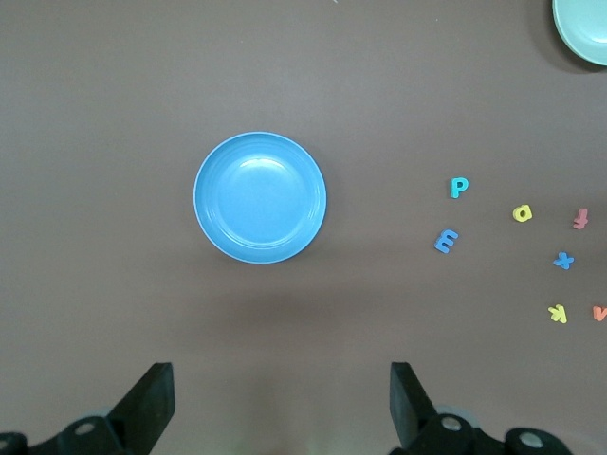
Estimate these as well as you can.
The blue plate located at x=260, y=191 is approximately 20 centimeters in width.
